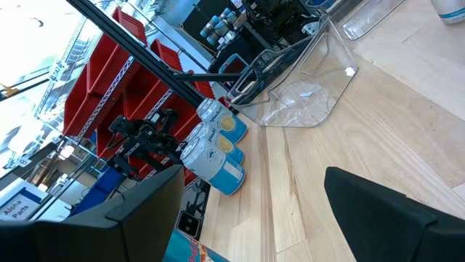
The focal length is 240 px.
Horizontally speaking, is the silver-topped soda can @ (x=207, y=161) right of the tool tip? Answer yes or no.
no
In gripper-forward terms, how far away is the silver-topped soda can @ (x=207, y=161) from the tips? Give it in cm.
Around 28.6 cm forward.
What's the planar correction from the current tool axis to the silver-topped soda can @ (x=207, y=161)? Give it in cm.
Move the gripper 5.8 cm left and 14.4 cm down.
